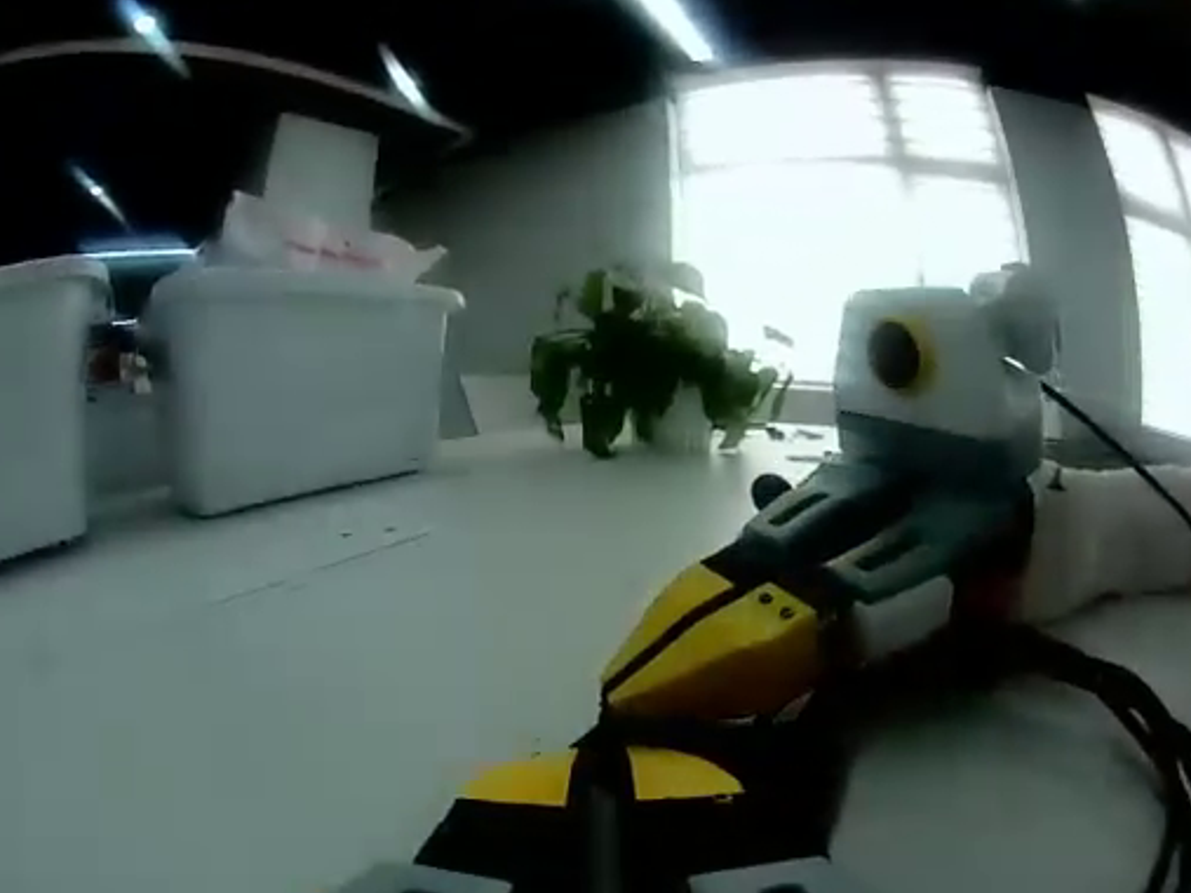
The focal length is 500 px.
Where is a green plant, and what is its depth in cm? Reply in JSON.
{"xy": [651, 339], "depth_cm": 70.1}
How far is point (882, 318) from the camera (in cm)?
13.9
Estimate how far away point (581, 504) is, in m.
0.440
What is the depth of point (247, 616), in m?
0.199
